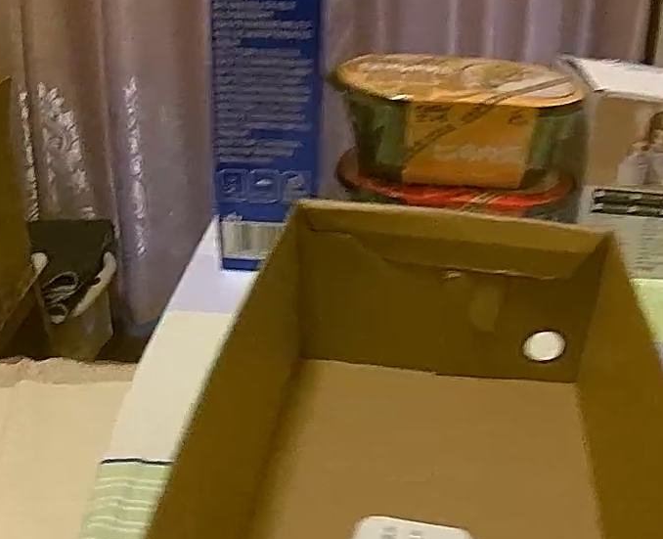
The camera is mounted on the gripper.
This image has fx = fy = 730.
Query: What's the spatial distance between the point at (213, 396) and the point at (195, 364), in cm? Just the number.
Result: 22
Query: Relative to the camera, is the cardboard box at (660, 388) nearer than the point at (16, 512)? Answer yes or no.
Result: yes
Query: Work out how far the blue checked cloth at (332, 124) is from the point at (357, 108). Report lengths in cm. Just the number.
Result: blue checked cloth not visible
